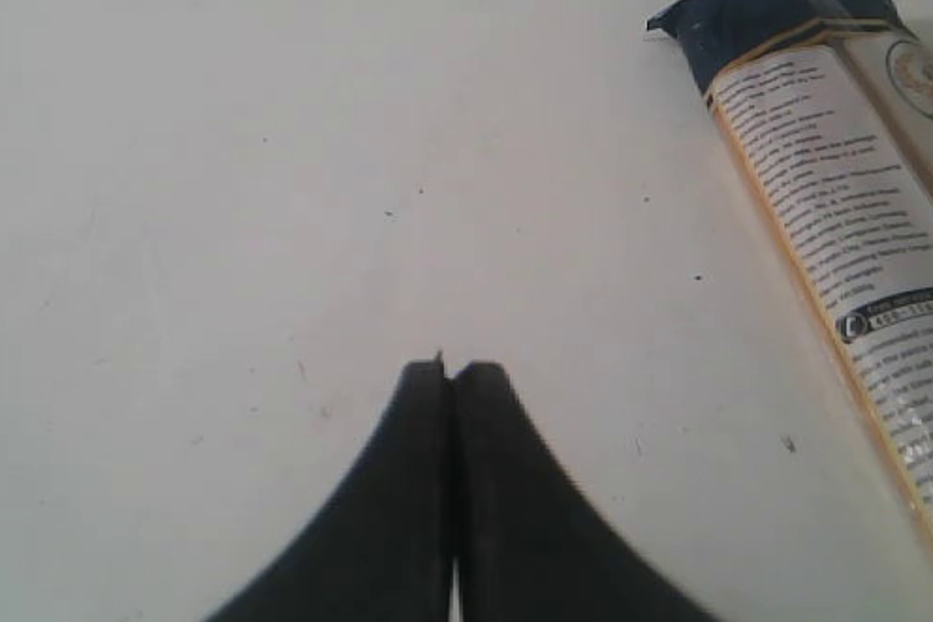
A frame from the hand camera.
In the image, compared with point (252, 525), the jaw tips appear higher.
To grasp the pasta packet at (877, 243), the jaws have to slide right.
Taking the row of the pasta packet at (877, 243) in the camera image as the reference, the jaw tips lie below it.
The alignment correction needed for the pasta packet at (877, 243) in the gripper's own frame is 12.4 cm right and 3.9 cm down.
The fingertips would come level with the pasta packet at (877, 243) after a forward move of 14.5 cm.
